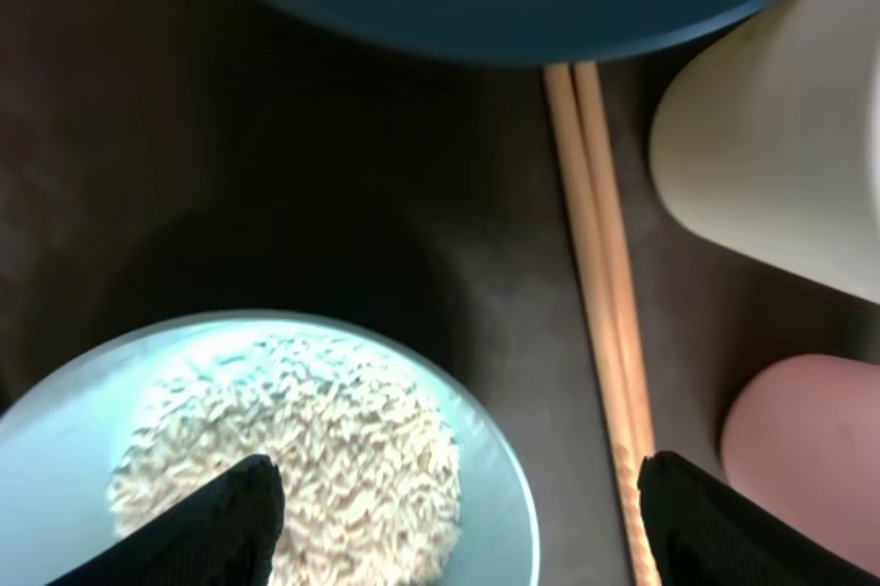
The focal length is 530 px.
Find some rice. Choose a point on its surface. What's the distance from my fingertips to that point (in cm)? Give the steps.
Where the fingertips would meet: at (452, 481), depth ~ 9.5 cm
Rice: at (307, 401), depth ~ 14.3 cm
Forward = object depth - fingertip depth = 14.3 - 9.5 = 4.8 cm
Right of the fingertips ~ -4.0 cm
Down from the fingertips ~ -0.5 cm
Distance = sqrt(forward**2 + right**2 + down**2) = sqrt(4.8**2 + (-4.0)**2 + (-0.5)**2) = 6.3 cm
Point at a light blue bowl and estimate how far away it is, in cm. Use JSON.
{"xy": [26, 518], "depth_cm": 11.4}
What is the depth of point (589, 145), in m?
0.146
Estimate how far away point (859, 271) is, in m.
0.087
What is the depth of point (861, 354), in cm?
17.9
